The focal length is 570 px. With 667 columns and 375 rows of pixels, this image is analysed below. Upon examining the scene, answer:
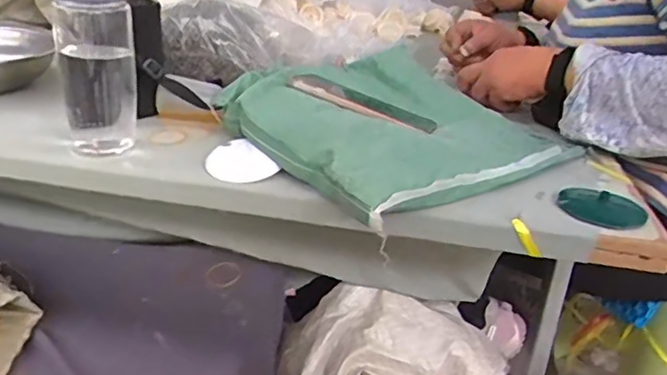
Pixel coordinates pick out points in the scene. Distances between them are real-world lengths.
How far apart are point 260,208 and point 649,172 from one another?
19.48 inches

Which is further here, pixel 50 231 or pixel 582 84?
pixel 50 231

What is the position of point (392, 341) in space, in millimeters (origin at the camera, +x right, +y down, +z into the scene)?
(73, 188, 702)

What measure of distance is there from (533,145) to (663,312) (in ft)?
1.176

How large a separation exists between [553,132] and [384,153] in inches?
11.84

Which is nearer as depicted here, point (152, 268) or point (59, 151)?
point (59, 151)

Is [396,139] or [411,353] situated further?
[411,353]

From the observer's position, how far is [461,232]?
49.8cm

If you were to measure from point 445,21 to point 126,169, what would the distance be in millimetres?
968

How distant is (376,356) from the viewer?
70.1 centimetres

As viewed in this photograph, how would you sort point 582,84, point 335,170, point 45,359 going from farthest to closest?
point 582,84, point 45,359, point 335,170

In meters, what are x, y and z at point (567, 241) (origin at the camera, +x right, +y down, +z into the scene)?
(0.197, 0.045, 0.483)

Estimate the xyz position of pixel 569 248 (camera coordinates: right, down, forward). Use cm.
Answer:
(19.9, 5.2, 48.5)

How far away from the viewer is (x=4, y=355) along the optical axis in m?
0.536

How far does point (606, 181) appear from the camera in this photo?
586 millimetres

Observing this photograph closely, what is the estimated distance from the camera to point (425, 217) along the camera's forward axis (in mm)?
500

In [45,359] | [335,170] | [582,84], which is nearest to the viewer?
[335,170]

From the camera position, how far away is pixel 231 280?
0.703 m

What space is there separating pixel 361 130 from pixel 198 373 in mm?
286

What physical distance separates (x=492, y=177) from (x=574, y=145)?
0.179 meters

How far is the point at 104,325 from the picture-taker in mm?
596

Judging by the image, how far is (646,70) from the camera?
0.602 m

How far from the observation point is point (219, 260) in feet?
2.341
